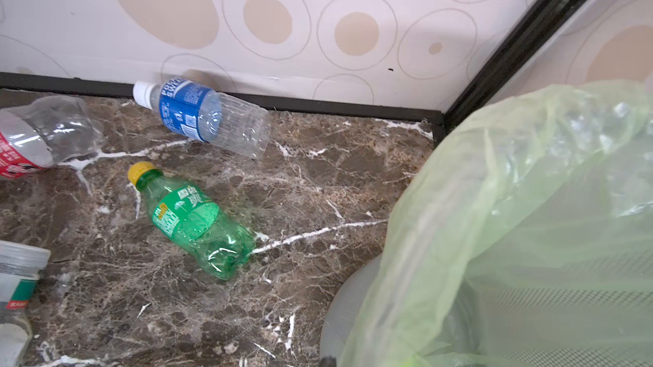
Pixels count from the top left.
Prompt: Give an estimate of the distance between the yellow cap at pixel 139,168 and the green bottle at pixel 185,214. Round it.
Response: 8 cm

Prompt: In the real world, how long is the green bottle? Round it.
Response: 16 cm

